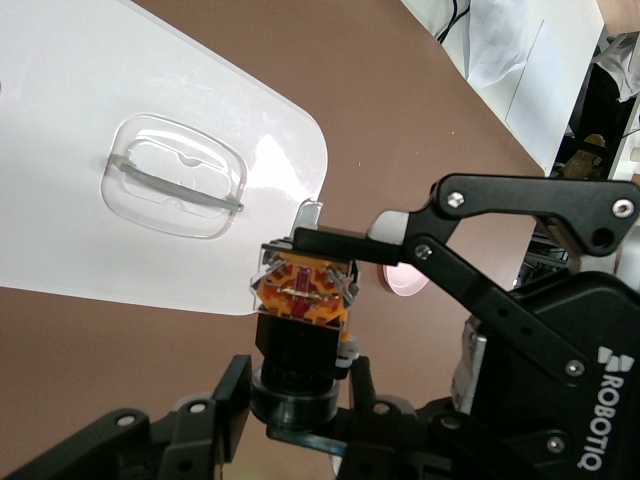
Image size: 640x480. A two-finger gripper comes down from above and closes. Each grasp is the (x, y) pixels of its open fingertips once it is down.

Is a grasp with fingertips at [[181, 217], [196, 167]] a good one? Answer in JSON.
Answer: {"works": true}

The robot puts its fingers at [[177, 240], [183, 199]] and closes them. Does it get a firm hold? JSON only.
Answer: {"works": false, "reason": "finger_hits_object"}

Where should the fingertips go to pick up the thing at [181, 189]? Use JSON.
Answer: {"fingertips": [[184, 207], [193, 177]]}

